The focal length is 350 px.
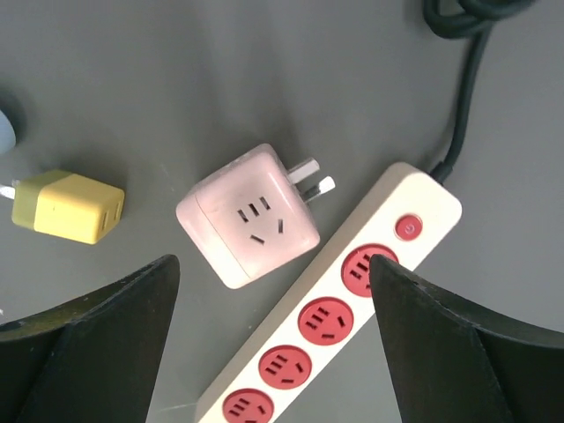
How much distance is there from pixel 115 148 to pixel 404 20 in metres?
0.190

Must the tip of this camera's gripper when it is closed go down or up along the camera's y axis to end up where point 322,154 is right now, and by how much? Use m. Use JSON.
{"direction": "up", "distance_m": 0.058}

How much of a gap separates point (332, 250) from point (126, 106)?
0.512ft

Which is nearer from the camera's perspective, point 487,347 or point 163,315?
point 487,347

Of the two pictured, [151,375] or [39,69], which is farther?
[39,69]

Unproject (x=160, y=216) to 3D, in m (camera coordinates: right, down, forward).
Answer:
(-0.080, 0.001, 0.229)

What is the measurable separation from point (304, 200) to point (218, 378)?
156 mm

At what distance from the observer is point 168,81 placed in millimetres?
204

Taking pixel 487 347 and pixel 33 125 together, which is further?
pixel 33 125

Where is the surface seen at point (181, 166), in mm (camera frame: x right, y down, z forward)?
(-64, -30, 220)

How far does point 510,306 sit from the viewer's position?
0.263 m

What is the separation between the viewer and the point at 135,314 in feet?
0.339

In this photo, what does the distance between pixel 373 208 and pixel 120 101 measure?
0.544 feet

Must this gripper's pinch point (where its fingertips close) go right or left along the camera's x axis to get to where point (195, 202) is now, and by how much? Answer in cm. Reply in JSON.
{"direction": "left", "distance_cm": 3.9}

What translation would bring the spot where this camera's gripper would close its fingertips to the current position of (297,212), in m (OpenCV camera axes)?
(0.011, -0.021, 0.024)

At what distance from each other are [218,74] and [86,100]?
0.081 metres

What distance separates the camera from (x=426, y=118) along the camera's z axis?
216mm

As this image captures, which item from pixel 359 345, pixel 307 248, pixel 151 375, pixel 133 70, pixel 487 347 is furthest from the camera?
pixel 359 345

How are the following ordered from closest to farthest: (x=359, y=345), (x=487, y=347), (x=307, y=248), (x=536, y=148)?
(x=487, y=347) < (x=307, y=248) < (x=536, y=148) < (x=359, y=345)

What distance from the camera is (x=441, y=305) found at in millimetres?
91

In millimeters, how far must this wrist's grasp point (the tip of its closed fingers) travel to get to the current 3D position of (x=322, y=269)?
80

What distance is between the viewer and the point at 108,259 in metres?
0.237

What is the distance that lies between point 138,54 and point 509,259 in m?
0.284

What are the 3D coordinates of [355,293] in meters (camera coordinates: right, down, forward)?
(0.047, 0.050, 0.219)

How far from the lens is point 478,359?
68 millimetres

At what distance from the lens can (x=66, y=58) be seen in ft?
0.650

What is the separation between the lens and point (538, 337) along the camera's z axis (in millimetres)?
66
